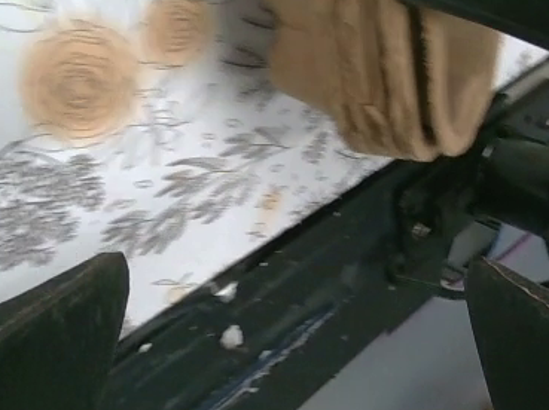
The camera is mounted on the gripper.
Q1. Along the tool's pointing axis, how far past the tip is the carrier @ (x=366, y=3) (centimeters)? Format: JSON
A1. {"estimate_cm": 7.3}

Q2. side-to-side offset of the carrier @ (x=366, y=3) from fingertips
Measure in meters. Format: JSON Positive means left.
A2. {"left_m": -0.020}

